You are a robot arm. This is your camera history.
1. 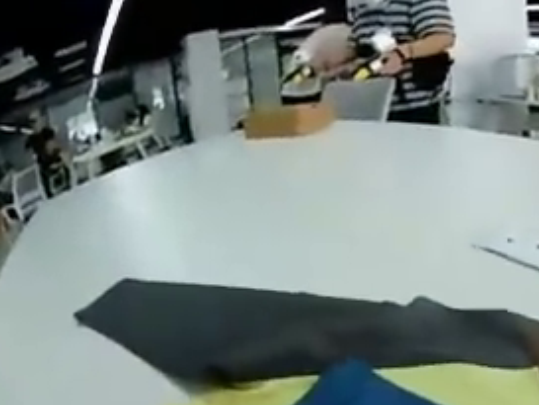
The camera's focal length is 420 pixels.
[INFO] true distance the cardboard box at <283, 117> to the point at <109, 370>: 1.153 m.
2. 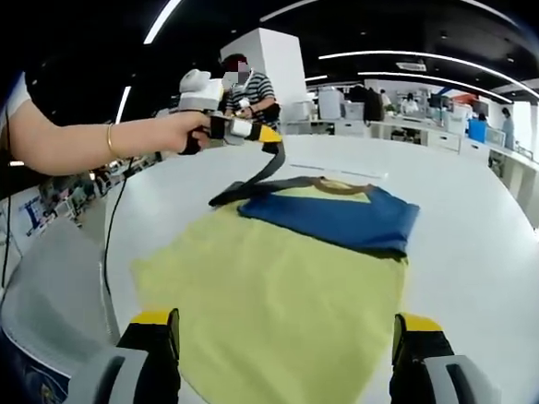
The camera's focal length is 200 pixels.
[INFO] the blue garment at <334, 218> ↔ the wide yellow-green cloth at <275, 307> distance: 0.168 m.
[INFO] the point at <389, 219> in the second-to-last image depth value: 0.484 m.
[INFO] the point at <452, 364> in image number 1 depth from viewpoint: 0.220 m.
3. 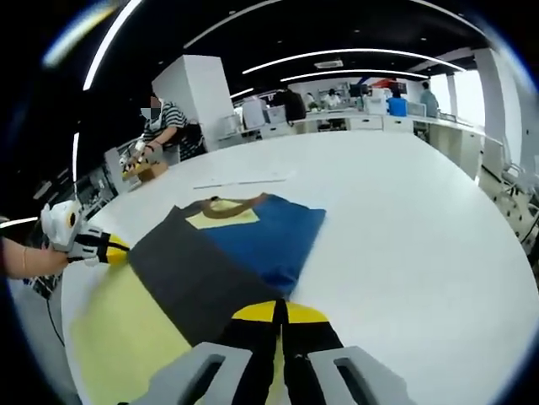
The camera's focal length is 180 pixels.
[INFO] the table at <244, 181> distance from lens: 0.422 m.
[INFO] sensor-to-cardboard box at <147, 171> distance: 1.039 m.
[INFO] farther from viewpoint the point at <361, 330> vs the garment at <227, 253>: The garment at <227, 253>.
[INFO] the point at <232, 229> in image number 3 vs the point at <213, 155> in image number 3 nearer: The point at <232, 229> in image number 3.
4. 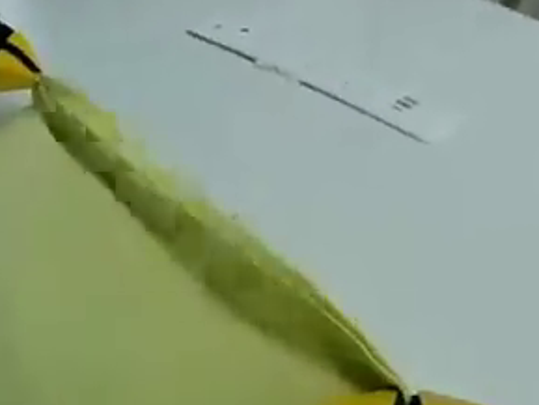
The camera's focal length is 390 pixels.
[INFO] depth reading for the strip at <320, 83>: 0.304 m.
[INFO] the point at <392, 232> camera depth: 0.187 m.
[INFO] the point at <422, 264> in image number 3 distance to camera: 0.128 m.
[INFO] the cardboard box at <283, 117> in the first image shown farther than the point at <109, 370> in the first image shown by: 1.065 m.
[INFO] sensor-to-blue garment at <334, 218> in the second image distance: 0.286 m.
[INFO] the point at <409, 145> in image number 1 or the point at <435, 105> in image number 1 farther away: The point at <435, 105> in image number 1.
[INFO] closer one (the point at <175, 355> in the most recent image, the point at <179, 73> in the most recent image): The point at <175, 355> in the most recent image.
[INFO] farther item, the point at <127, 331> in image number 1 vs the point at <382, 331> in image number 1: The point at <127, 331> in image number 1.
